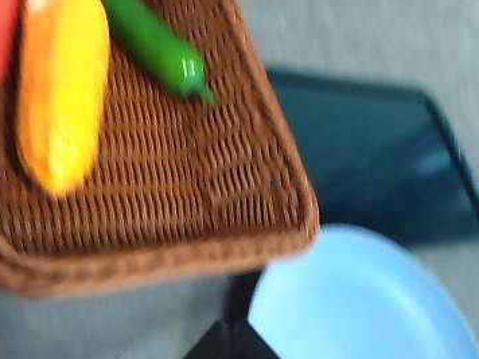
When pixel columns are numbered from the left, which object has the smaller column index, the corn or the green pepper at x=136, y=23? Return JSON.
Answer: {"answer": "the corn"}
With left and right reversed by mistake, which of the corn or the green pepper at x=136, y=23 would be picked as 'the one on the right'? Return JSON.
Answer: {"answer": "the corn"}
